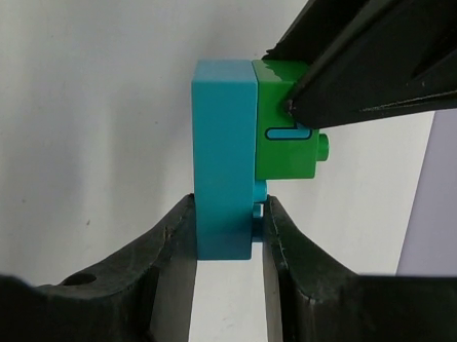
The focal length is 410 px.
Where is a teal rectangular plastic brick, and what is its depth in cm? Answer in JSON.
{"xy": [223, 83], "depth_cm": 11.3}
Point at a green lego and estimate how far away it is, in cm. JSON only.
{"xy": [290, 148], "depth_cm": 12.3}
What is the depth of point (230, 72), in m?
0.12
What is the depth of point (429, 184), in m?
0.58
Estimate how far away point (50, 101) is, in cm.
21.4
